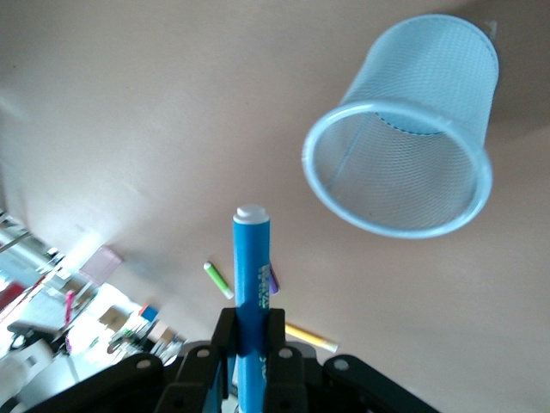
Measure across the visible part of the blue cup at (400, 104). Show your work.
Actual size ≈ 12.2 cm
Edges: (393, 237), (405, 20)
Apparent size = √((405 - 393)² + (237 - 20)²) = 217 px
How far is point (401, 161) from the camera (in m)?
0.223
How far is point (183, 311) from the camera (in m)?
1.220
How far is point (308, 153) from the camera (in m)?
0.177
